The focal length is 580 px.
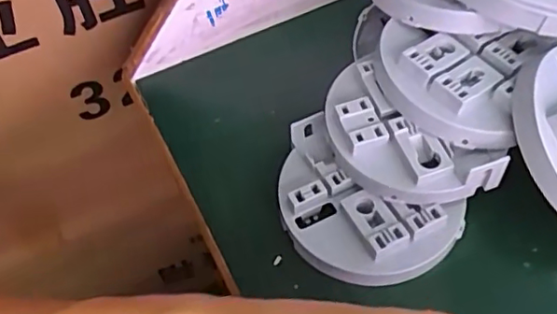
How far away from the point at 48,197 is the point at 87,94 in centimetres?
11.7

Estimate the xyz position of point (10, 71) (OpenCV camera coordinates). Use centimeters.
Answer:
(-20.4, -6.6, 44.2)

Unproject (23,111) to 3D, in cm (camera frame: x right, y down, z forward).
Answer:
(-20.9, -3.7, 47.5)

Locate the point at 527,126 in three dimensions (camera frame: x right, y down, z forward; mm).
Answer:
(127, -16, 296)

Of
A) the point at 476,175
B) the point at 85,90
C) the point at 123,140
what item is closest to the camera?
the point at 476,175

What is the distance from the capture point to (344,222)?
12.49 inches

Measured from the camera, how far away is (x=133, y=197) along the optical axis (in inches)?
22.67

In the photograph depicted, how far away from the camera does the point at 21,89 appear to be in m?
0.458

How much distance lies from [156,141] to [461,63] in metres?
0.315

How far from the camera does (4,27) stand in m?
0.419

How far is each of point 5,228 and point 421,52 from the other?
419mm

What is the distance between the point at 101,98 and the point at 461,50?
31.1cm

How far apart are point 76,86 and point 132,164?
0.335 ft

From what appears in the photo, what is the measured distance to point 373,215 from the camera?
314 mm

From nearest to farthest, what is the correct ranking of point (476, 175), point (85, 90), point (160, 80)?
1. point (476, 175)
2. point (160, 80)
3. point (85, 90)

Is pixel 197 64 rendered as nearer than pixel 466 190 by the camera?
No

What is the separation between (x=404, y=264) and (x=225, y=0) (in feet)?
0.692

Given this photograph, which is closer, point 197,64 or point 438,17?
point 438,17

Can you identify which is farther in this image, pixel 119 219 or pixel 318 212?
pixel 119 219

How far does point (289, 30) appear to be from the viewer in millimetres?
438

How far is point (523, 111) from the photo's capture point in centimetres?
29.7

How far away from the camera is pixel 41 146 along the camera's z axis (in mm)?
506

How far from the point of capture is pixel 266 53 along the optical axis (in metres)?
0.436
